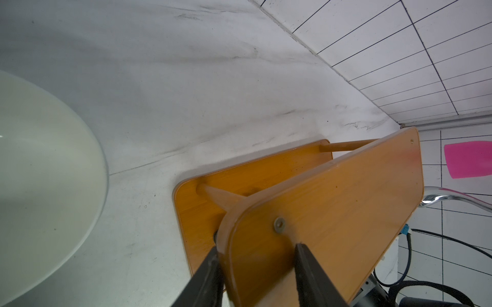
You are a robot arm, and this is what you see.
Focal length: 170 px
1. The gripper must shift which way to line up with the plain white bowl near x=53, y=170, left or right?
Left.
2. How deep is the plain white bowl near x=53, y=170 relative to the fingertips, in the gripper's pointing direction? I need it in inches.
2.1 in.
